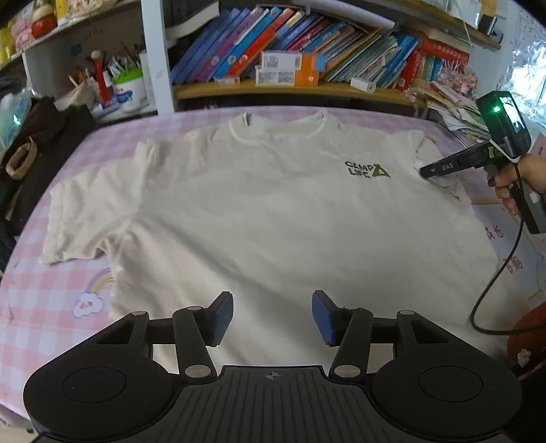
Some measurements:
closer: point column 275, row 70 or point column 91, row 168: point column 91, row 168
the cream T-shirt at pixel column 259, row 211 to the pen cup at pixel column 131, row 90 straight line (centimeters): 48.0
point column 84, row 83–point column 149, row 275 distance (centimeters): 63.8
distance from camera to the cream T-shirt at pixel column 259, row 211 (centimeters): 29.0
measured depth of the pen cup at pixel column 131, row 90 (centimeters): 46.3
